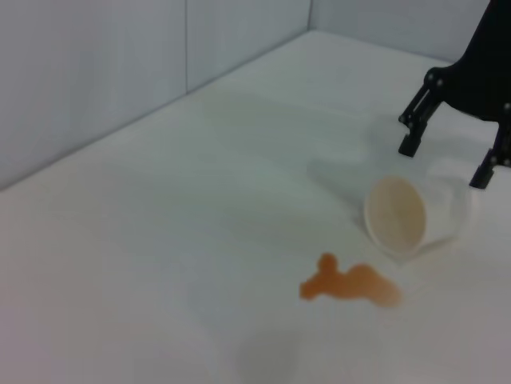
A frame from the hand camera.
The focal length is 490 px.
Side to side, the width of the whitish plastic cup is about 0.062 m.
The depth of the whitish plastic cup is 0.442 m.
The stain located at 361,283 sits 0.410 m from the camera.
